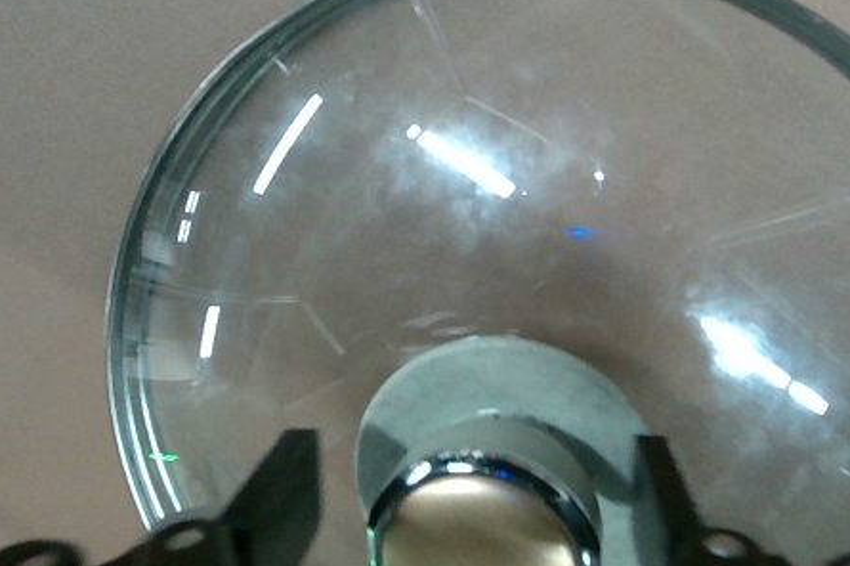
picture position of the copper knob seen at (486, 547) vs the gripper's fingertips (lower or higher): lower
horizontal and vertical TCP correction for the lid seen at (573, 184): right 2 cm, then up 7 cm
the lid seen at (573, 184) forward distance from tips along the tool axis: 3 cm
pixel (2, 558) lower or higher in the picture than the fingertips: lower
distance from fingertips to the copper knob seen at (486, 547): 3 cm
